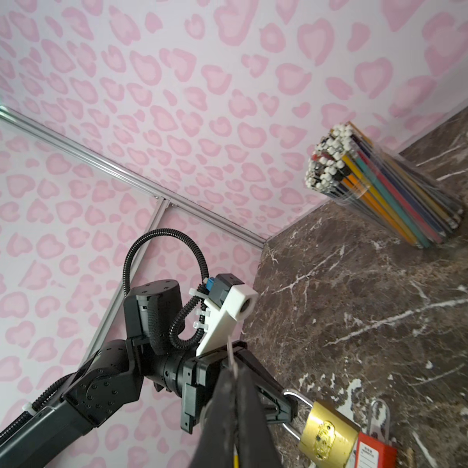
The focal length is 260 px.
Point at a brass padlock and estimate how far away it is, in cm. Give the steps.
Location: (328, 437)
Opposite edges: (299, 448), (331, 405)
Apparent span = √((331 - 299)² + (448 - 405)²) = 54 px
Real span ≈ 4.7 cm
Distance = focal length · real span / apparent span = 260 · 4.7 / 54 = 22.6 cm
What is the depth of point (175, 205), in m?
0.929
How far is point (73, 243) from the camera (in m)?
0.806
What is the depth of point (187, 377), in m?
0.265
